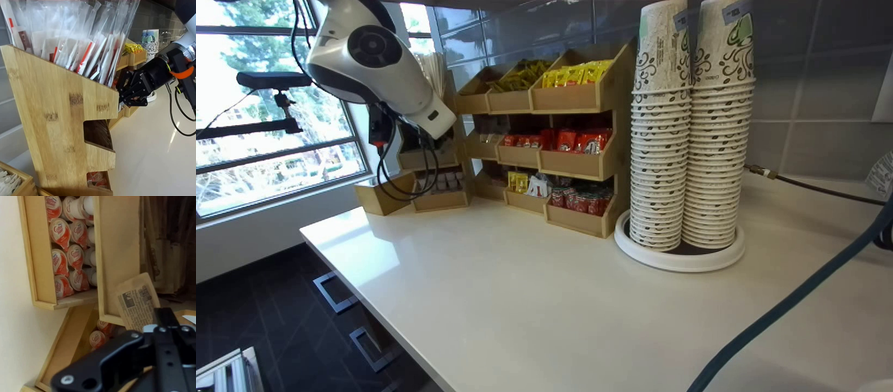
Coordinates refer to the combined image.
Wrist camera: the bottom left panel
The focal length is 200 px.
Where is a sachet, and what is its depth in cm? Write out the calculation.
Position in the image: (137, 301)
Opposite edges: (118, 312), (156, 296)
Apparent span = √((156 − 118)² + (312 − 296)²) = 41 px
Physical span ≈ 3.9 cm
Depth = focal length × physical span / apparent span = 200 × 3.9 / 41 = 19.0 cm
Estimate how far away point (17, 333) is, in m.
0.28
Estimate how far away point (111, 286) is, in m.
0.21
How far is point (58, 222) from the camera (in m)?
0.28
